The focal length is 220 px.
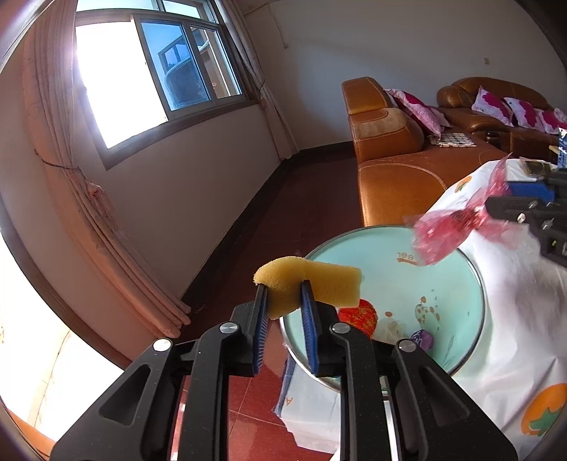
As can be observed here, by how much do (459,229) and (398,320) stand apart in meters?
0.278

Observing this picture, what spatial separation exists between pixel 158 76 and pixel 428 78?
2.682 metres

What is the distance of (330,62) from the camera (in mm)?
1881

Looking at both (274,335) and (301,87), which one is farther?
(301,87)

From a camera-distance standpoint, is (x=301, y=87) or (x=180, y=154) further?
(x=301, y=87)

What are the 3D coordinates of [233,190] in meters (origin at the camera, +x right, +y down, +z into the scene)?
(-0.381, -0.325, 1.613)

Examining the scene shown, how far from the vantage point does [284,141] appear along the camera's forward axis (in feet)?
7.688

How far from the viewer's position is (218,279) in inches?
50.21

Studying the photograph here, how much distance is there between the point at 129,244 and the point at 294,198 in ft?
4.707

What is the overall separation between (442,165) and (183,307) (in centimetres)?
134.5

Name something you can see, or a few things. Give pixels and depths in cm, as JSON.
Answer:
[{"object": "pale green basin", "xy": [461, 283], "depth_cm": 18.3}]

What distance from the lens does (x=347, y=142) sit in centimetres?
243.4

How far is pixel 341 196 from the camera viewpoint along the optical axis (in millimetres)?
1677

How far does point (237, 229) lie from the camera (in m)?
1.586

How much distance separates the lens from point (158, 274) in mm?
943

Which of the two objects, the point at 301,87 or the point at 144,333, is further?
the point at 301,87

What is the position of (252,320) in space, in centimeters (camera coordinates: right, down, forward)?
(-1.3, 3.5, 8.3)

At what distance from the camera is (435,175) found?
72.7 centimetres
